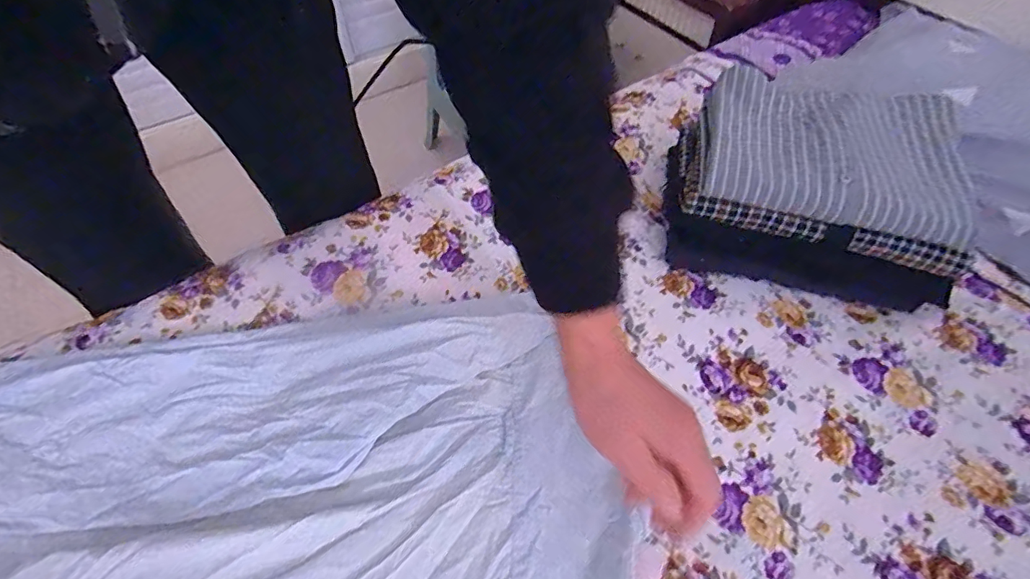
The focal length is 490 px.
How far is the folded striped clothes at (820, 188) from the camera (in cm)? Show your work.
Endpoints: (668, 164), (975, 211)
Actual span ≈ 33.7 cm
Apparent span = √((975 − 668)² + (211 − 164)²) = 311 px
Depth = focal length × actual span ÷ apparent span = 490 × 33.7 ÷ 311 = 53.1 cm
